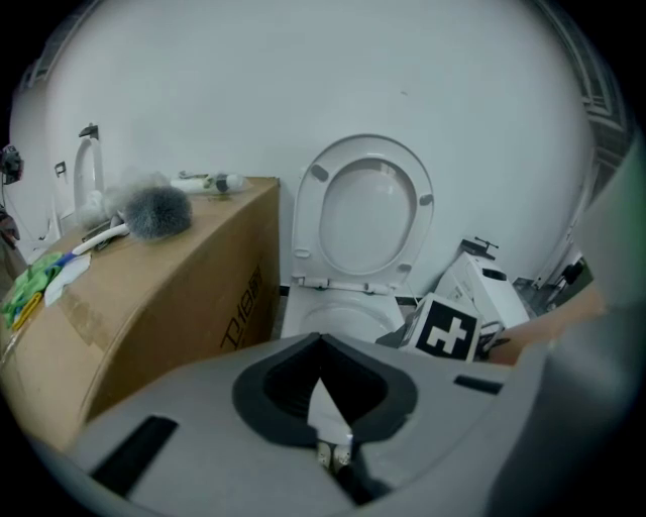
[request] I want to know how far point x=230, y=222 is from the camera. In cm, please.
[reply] 24 cm
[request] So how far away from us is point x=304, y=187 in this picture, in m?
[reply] 0.31 m
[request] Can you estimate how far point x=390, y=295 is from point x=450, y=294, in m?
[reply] 0.47 m
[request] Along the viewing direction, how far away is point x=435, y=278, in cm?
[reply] 81 cm
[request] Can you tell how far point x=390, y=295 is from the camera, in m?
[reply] 0.48 m
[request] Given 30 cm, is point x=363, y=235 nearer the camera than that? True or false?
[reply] false
